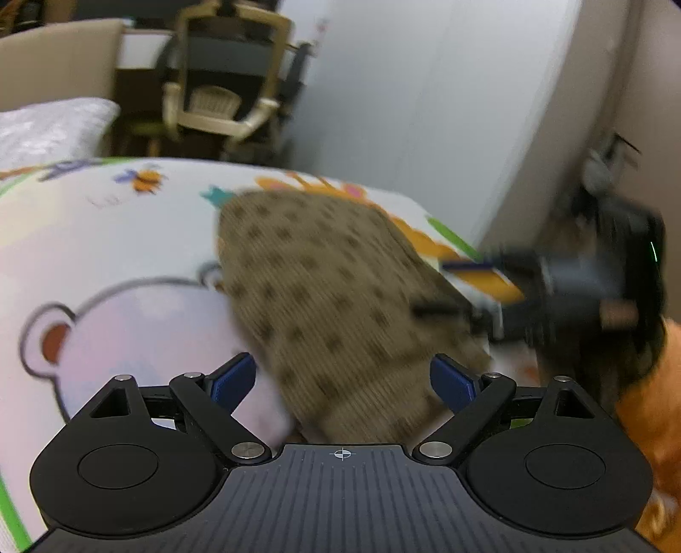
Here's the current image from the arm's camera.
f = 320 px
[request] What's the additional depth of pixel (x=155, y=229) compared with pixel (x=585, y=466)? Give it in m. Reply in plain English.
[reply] By about 0.231 metres.
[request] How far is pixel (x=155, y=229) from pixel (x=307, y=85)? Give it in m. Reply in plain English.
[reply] Around 1.452 metres, point to point.
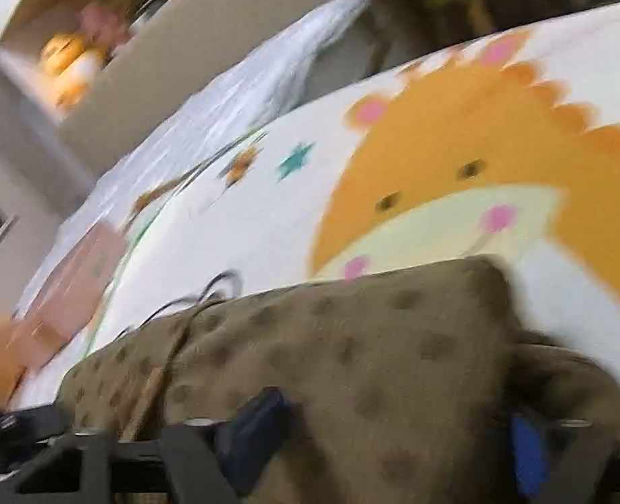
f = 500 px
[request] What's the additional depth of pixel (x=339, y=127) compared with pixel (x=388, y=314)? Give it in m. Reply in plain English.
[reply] By about 0.313 metres.
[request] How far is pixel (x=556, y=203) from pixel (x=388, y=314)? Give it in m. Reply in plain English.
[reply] Around 0.122 metres, point to point.
